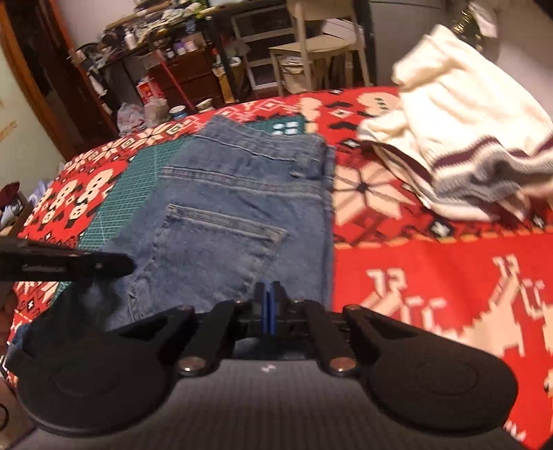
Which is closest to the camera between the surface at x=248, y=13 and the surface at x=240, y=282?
the surface at x=240, y=282
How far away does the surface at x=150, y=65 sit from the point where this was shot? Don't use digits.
one hundred fifty-four centimetres
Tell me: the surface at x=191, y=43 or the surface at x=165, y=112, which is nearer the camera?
the surface at x=191, y=43
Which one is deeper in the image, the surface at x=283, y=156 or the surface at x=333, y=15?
the surface at x=333, y=15
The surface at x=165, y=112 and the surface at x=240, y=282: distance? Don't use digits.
two hundred eight centimetres
